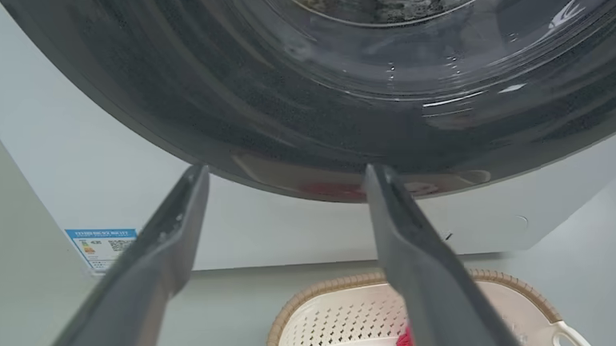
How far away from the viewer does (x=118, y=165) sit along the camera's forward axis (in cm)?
31.7

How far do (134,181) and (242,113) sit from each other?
0.136 m

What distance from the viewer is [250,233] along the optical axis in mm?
412

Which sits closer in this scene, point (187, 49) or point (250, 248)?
point (187, 49)

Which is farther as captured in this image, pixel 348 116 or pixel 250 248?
pixel 250 248

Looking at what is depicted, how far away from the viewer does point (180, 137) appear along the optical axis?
268 millimetres

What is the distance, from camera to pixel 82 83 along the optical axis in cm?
22.9

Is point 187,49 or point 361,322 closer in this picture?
point 187,49

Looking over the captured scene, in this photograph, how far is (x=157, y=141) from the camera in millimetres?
271

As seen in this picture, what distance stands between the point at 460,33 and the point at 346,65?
3.63 inches

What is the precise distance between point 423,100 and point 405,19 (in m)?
0.062

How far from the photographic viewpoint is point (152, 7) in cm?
21.1

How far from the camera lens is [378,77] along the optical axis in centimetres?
29.6

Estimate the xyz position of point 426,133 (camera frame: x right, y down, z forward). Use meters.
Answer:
(0.090, -0.030, 0.298)

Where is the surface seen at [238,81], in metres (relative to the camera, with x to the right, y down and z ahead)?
(-0.047, -0.062, 0.259)

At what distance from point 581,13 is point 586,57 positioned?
0.031 m

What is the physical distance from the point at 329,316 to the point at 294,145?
23.4 cm

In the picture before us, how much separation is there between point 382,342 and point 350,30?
34.9cm

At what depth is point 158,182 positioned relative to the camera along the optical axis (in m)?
0.333

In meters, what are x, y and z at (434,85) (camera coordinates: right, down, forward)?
(0.097, -0.066, 0.299)

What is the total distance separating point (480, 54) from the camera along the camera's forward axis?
0.984 feet
